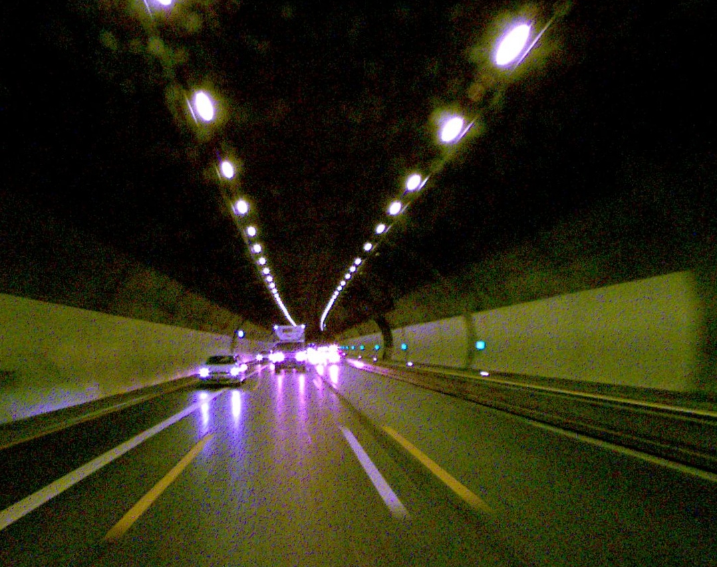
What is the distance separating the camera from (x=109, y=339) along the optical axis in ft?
70.1

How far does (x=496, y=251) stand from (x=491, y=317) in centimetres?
643

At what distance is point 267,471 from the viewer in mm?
8028

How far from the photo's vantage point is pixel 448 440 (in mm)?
10560

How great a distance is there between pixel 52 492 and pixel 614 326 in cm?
1750

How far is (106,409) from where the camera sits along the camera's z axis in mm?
16447

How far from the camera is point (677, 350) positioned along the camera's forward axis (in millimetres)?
16745

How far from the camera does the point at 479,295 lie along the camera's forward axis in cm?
3186

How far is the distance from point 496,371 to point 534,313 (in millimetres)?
5206

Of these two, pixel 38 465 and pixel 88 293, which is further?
pixel 88 293

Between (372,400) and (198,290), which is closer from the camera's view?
(372,400)

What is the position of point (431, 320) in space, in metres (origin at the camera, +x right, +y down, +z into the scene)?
(4.93, 2.78, 44.28)

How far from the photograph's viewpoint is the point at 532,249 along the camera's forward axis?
2284cm

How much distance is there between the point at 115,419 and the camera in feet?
47.8

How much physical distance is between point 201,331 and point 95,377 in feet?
71.8

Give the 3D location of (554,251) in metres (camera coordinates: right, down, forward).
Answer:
(6.41, -0.97, 21.65)

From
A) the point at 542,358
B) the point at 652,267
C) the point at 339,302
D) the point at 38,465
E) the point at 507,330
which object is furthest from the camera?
the point at 339,302

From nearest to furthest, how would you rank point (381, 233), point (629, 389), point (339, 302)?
point (629, 389)
point (381, 233)
point (339, 302)

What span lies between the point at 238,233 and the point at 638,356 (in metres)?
17.7

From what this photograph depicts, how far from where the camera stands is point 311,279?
58.7 m

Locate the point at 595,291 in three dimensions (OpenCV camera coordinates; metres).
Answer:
(7.46, 0.33, 20.73)

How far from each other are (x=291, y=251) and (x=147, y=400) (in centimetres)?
2115

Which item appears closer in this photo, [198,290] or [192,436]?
[192,436]
